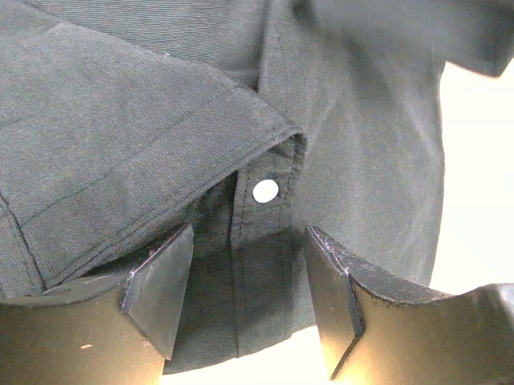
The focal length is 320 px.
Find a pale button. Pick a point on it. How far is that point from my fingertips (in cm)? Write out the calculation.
Where the fingertips would meet: at (246, 231), depth ~ 14.9 cm
Pale button: at (265, 192), depth ~ 12.9 cm
Forward = object depth - fingertip depth = 12.9 - 14.9 = -2.0 cm
Right of the fingertips ~ 0.8 cm
Down from the fingertips ~ -1.8 cm
Total distance = sqrt(forward**2 + right**2 + down**2) = sqrt((-2.0)**2 + 0.8**2 + (-1.8)**2) = 2.8 cm
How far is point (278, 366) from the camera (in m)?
0.187
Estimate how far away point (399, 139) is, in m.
0.194
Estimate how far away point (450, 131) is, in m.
0.230
